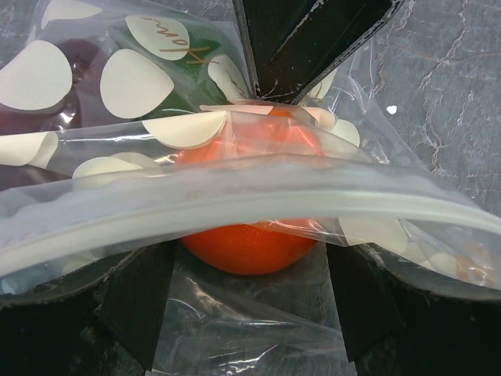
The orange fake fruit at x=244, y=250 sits 20mm from the gripper's fingertips.
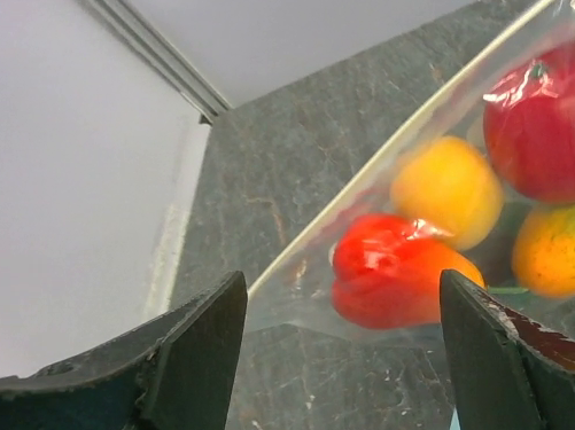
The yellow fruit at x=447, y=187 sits 109mm from the gripper's fingertips.
